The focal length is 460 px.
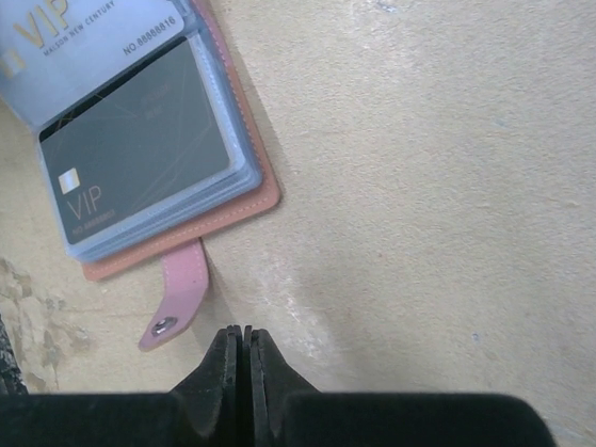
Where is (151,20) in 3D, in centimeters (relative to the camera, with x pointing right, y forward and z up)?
(-5.6, 17.4, 7.8)

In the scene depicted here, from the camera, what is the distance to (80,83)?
0.184m

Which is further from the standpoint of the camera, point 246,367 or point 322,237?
point 322,237

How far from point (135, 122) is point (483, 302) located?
0.468 feet

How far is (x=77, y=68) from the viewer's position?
0.184m

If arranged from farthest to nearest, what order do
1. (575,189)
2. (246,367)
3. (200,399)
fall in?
1. (575,189)
2. (246,367)
3. (200,399)

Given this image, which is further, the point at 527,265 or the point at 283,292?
the point at 283,292

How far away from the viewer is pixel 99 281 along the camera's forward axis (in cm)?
21.3

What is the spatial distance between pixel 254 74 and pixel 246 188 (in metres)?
0.045

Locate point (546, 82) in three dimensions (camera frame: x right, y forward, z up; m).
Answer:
(0.076, 0.152, 0.044)

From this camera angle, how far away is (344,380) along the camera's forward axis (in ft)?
0.588

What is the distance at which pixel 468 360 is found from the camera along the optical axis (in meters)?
0.165

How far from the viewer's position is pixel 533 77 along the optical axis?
15.3 centimetres

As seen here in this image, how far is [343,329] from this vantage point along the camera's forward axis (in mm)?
178

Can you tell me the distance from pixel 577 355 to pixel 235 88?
0.492 feet

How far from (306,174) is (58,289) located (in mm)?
142

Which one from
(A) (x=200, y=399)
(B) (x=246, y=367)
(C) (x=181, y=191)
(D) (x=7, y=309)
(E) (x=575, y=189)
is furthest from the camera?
(D) (x=7, y=309)

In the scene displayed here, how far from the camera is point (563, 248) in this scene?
154 mm

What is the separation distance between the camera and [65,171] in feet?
0.615

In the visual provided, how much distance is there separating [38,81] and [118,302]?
0.104 meters

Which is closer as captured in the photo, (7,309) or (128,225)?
(128,225)

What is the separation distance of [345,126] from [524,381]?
0.106 metres

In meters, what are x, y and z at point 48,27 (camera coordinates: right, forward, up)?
(-0.103, 0.182, 0.081)
